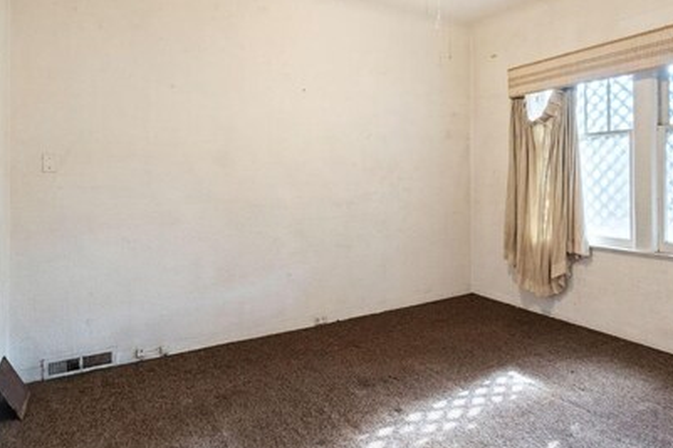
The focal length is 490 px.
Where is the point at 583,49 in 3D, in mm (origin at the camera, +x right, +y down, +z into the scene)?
(1812, -1281, 3282)

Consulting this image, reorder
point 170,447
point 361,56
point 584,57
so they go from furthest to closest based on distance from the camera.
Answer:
point 361,56 → point 584,57 → point 170,447

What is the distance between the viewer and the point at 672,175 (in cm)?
296

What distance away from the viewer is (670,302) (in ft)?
9.80

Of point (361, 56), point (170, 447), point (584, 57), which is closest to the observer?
point (170, 447)

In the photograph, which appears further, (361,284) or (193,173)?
(361,284)

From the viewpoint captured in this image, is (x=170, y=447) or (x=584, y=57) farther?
(x=584, y=57)

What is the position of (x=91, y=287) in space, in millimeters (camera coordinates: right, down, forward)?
(-1480, 373, 3281)

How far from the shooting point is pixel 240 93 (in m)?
3.58

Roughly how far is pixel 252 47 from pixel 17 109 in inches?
58.0

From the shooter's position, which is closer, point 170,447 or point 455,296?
point 170,447

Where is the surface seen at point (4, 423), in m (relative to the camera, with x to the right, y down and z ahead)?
(-1.57, 0.94, 2.68)

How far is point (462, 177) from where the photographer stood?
182 inches

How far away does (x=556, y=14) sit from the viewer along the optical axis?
3.53 meters

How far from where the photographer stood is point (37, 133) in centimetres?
309

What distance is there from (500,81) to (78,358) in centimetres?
378

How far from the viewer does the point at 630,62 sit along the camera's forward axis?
2962 millimetres

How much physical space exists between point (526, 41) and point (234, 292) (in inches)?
121

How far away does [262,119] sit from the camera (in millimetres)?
3676

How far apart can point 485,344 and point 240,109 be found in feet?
7.96

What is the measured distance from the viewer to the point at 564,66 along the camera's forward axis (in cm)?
342

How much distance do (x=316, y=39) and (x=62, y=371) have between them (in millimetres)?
2804

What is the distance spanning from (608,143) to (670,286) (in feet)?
3.57
